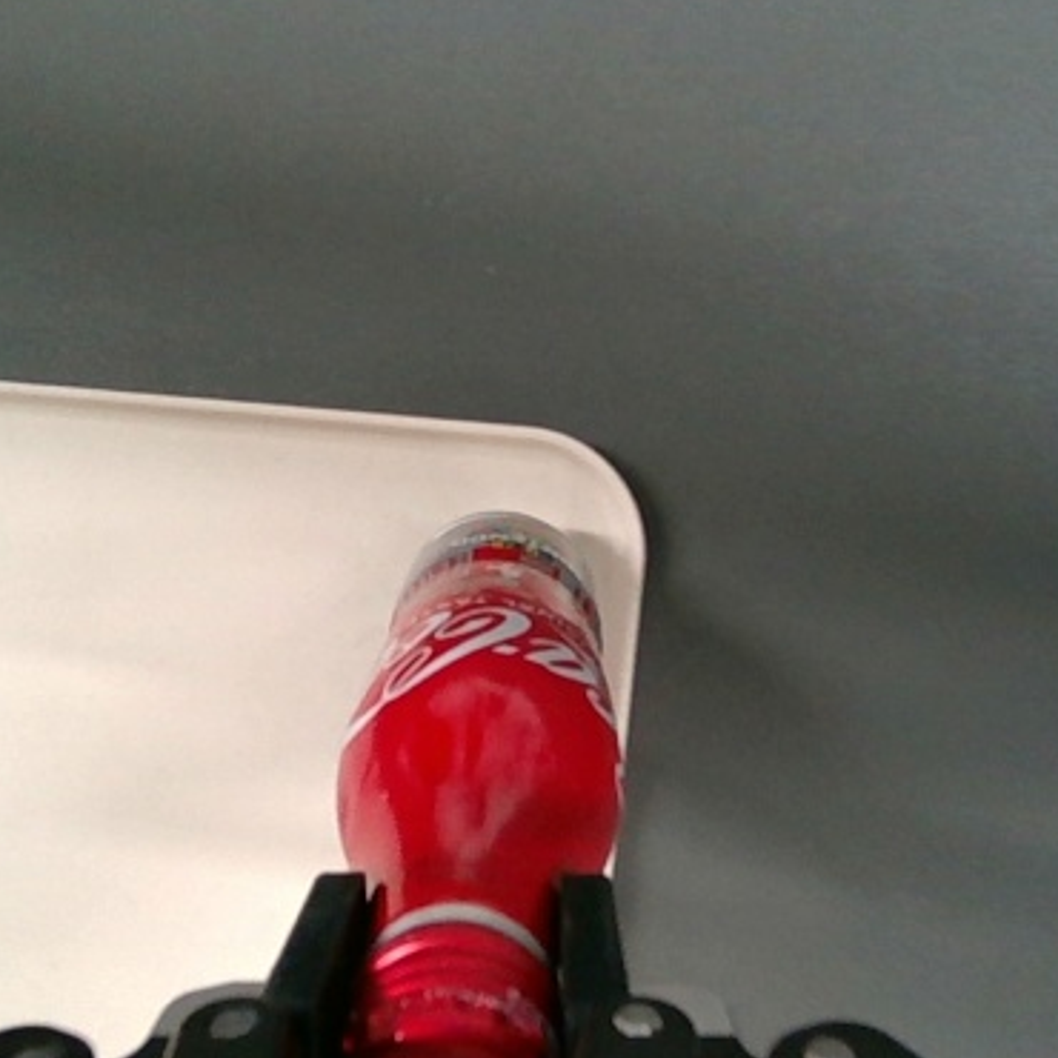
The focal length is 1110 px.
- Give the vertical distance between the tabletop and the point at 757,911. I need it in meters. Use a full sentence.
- The point at 757,911 is 0.000 m above the tabletop.
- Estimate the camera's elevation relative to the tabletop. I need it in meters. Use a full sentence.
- The lens's height over the tabletop is 0.323 m.
